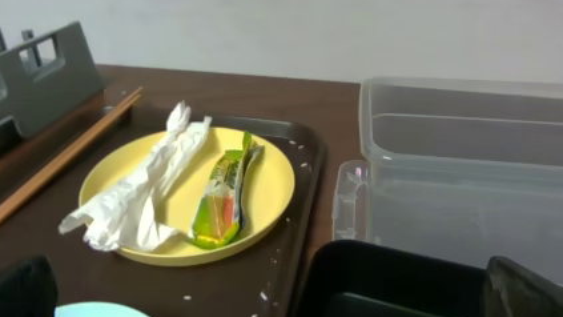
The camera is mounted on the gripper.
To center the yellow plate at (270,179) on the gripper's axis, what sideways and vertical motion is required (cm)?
0.6 right; 12.9 down
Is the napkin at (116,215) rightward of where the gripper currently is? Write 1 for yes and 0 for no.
0
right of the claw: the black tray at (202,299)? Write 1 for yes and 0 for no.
0
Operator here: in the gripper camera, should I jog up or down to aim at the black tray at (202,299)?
down
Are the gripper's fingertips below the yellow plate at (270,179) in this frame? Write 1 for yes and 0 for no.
1
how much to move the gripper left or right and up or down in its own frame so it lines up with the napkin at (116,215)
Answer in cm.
10.9 left; 11.4 down
